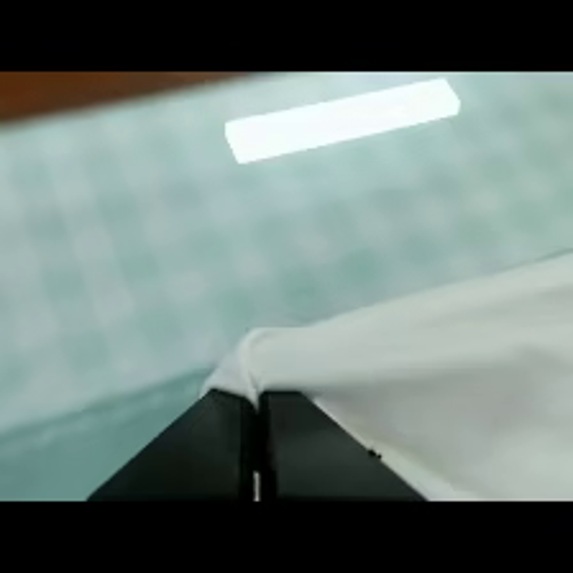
<question>does the surface at (101,251) exceed 30 centimeters in distance from the camera</question>
<answer>yes</answer>
<question>How much more distant than the surface at (21,303) is the surface at (477,234)? Give it in cm. Round it.</question>
<answer>12 centimeters</answer>
<question>Judging from the image, how far is the surface at (292,116) from the surface at (408,205)? Give it in cm. Round it.</question>
<answer>19 centimeters</answer>
<question>Does the surface at (292,116) lie beyond 110 centimeters of the camera?</question>
<answer>no</answer>
<question>how far away is the surface at (315,126) from the camera in this shot
Give it in cm. Round it.</question>
<answer>79 centimeters</answer>
<question>From where this photo was taken, how far away is the surface at (408,205)? Give it in cm. Round it.</question>
<answer>76 centimeters</answer>
<question>What is the true 3D distance from the surface at (19,395) to the surface at (315,126)? Give it in cm. Round it.</question>
<answer>48 centimeters</answer>
